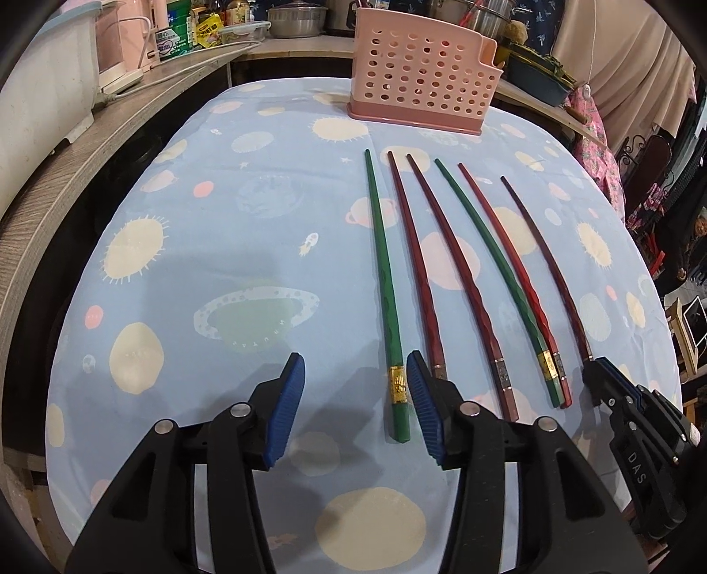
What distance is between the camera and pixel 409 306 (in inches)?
6.28

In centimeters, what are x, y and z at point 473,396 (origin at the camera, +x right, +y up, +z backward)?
(6.7, -6.2, -13.4)

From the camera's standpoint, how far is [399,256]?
0.178m

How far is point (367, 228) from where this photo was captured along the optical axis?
0.188 m

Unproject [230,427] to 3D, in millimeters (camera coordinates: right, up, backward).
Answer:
(-37, -42, -66)

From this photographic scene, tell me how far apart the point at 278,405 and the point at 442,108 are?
35.3 centimetres

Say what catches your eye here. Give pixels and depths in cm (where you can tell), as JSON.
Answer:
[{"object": "blue planet-print tablecloth", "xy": [230, 212], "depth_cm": 18.6}, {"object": "wooden counter", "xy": [66, 176]}, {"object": "pink perforated utensil holder", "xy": [418, 74], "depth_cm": 23.4}]

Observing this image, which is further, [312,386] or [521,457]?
[312,386]

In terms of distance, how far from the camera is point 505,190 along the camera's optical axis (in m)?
0.238

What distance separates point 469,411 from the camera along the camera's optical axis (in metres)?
0.073

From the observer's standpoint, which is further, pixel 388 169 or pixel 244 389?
pixel 388 169

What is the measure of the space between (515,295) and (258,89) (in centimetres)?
45.8

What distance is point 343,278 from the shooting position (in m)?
0.165

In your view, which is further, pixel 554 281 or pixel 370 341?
pixel 554 281

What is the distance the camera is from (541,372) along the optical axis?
142mm

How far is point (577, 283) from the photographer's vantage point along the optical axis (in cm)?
18.6

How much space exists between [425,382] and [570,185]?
0.391 metres

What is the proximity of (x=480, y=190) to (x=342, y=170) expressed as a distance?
0.423 ft
